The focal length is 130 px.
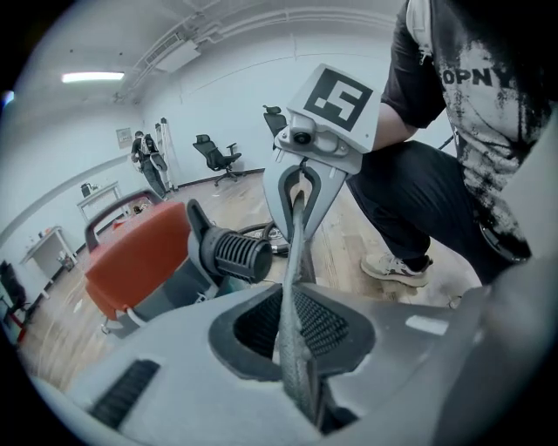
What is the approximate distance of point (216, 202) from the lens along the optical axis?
155.6cm

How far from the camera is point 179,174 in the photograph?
3.141 metres

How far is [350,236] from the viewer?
697 millimetres

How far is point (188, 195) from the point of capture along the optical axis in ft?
7.267

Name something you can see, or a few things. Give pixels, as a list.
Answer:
- dust bag (293, 262)

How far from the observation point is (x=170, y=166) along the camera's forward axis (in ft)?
9.770

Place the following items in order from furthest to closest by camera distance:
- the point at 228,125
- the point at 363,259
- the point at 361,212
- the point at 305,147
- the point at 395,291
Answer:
the point at 228,125
the point at 361,212
the point at 363,259
the point at 395,291
the point at 305,147

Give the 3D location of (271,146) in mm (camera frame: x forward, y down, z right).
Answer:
(2432, -1507, -214)

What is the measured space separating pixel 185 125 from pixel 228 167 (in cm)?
173.6

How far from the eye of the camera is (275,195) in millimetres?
143

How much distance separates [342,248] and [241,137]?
9.348ft

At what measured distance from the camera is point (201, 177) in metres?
3.096

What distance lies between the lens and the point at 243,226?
38.63 inches

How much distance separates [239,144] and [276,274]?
9.327 feet

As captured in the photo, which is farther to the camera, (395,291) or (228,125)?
(228,125)

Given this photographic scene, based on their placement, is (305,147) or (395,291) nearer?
(305,147)

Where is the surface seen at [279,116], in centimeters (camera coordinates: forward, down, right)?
(191.6, -182.4, -4.8)

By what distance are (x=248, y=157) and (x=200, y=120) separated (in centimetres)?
149.1
